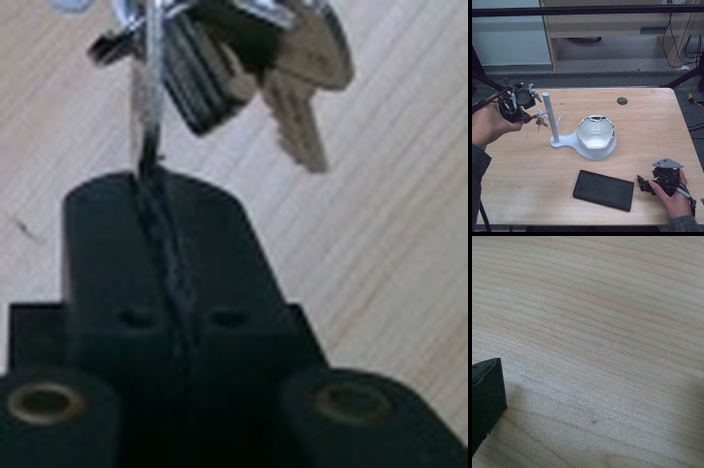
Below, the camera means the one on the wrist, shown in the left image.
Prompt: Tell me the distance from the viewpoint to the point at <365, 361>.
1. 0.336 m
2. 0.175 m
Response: 1

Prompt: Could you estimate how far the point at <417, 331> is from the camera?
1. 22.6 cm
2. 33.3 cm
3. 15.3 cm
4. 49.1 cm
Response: 2

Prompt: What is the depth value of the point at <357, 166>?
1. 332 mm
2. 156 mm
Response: 1

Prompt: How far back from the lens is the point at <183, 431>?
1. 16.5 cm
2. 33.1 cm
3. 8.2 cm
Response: 3

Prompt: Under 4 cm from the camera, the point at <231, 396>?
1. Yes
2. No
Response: 2

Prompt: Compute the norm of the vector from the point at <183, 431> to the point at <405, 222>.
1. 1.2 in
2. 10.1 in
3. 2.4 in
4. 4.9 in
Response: 2

